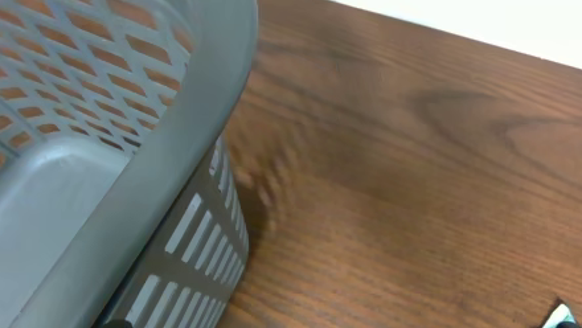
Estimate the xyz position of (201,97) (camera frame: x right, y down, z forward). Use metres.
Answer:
(-0.027, -0.021, 0.139)

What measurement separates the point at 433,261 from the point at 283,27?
0.971 feet

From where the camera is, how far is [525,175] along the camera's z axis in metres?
0.39

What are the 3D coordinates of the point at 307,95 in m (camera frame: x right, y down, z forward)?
(0.018, -0.069, 0.448)

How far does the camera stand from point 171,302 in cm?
21.5

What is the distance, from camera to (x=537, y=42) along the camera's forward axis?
42.5 cm

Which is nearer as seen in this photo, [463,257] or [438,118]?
[463,257]

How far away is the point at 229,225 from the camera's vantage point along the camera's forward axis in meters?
0.27

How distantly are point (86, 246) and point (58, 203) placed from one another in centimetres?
30.7

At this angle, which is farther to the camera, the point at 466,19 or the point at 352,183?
the point at 466,19

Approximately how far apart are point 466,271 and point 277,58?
0.944ft

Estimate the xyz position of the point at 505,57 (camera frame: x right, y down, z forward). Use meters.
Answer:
(0.230, -0.115, 0.445)

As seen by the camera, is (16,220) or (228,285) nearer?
(228,285)

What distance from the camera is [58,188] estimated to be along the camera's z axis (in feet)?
1.31

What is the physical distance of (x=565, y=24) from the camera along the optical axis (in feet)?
1.29

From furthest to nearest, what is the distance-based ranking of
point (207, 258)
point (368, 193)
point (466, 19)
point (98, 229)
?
1. point (466, 19)
2. point (368, 193)
3. point (207, 258)
4. point (98, 229)

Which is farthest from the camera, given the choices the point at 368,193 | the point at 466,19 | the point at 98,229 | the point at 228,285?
the point at 466,19

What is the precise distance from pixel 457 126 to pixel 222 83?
0.34 meters

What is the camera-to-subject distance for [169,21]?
20.4 centimetres

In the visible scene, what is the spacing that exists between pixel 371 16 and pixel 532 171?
9.45 inches

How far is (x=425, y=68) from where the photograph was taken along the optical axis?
449 mm

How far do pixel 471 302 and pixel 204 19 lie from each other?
1.044 feet

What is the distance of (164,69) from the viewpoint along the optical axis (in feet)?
0.81
